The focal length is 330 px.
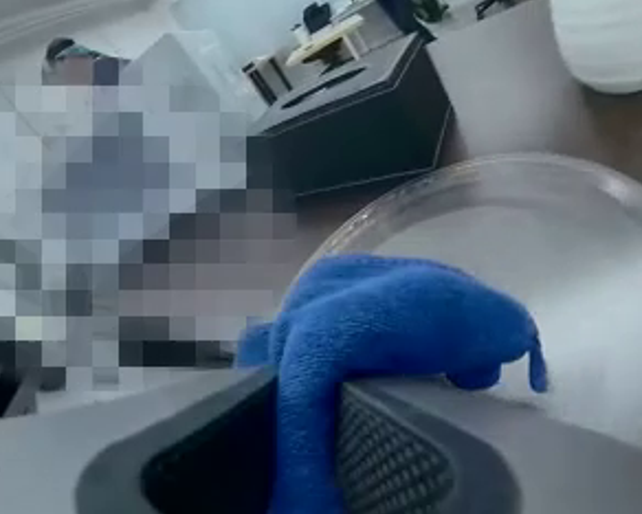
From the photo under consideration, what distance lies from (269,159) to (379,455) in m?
0.309

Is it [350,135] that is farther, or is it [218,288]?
[218,288]

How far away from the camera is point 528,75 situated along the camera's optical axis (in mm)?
292

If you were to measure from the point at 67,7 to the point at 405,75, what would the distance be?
4794mm

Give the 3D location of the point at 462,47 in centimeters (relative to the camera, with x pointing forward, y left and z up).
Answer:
(44.5, -23.4, 33.0)

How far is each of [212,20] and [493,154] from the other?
17.291ft

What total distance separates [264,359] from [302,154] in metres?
0.244

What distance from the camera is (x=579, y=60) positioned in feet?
0.661

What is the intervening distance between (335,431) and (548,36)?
19.37 inches

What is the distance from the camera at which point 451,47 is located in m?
0.471

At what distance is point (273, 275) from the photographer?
1.006 ft

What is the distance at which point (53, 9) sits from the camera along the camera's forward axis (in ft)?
8.216

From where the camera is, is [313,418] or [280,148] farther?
[280,148]

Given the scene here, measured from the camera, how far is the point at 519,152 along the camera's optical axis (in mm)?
227

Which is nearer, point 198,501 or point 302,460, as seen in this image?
point 198,501

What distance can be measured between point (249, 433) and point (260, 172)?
316 millimetres

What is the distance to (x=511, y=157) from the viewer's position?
22.7cm

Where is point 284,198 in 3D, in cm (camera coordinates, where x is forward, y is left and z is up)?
(38.6, 4.3, 6.9)

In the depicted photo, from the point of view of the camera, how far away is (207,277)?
14.79 inches

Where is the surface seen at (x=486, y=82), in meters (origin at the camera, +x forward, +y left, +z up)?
(0.330, -0.196, 0.197)

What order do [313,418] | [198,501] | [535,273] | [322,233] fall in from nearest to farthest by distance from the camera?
[198,501] < [313,418] < [535,273] < [322,233]

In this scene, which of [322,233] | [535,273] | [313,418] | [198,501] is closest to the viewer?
[198,501]

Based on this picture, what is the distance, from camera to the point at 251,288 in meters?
0.312
